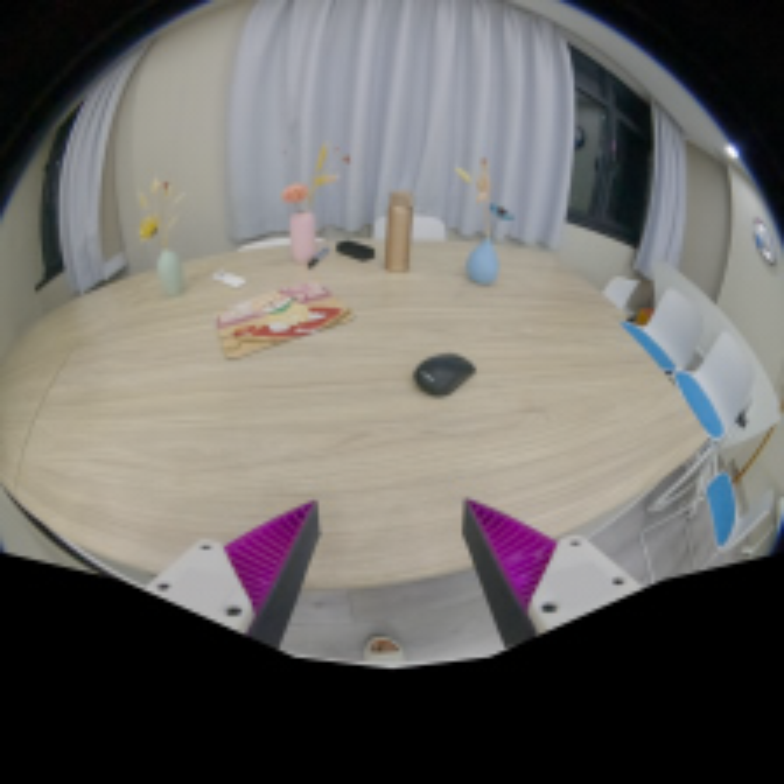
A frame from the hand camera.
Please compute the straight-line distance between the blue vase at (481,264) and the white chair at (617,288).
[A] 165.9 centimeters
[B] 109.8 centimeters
[B] 109.8 centimeters

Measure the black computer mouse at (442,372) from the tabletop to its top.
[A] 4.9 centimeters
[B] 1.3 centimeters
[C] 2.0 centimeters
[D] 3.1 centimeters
[D] 3.1 centimeters

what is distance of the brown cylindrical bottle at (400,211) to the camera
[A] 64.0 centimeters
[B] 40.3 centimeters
[A] 64.0 centimeters

